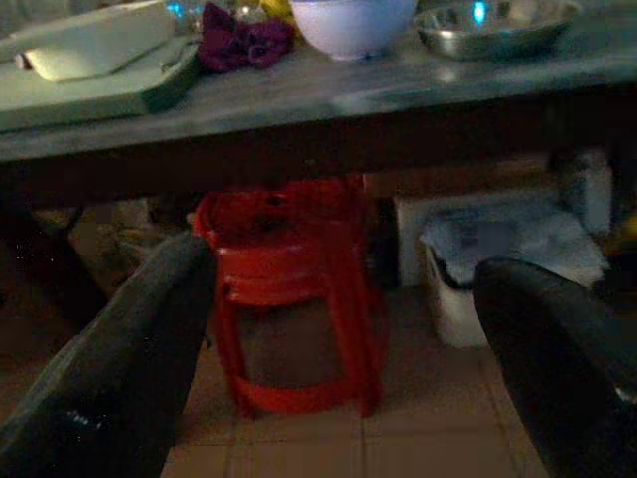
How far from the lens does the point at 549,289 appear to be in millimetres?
76

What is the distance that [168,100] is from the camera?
0.383 m

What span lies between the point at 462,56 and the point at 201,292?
1.208 feet

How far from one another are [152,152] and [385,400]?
72.4cm

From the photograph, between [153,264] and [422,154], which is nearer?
[153,264]

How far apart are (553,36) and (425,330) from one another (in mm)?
766

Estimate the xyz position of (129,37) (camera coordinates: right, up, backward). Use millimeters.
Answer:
(-224, 237, -467)

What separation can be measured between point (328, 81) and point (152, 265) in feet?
1.148

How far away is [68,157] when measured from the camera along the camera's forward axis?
37.3cm

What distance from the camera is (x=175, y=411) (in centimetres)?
7.4

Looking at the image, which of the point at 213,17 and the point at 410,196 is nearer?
the point at 213,17

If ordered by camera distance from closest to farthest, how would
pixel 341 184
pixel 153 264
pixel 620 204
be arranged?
pixel 153 264, pixel 341 184, pixel 620 204

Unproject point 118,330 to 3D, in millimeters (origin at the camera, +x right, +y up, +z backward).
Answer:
(-32, -14, -63)

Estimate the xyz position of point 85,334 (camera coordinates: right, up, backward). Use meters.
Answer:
(-0.038, -0.015, -0.064)

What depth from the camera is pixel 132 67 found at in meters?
0.455

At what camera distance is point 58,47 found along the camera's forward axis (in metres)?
0.398

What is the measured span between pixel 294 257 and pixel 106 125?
0.312m

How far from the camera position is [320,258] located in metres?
0.615

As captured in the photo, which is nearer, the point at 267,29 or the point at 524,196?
the point at 267,29

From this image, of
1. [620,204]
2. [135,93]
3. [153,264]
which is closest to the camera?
[153,264]

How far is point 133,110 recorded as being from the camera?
370mm

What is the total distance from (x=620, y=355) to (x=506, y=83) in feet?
1.068

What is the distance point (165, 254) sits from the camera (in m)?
0.085
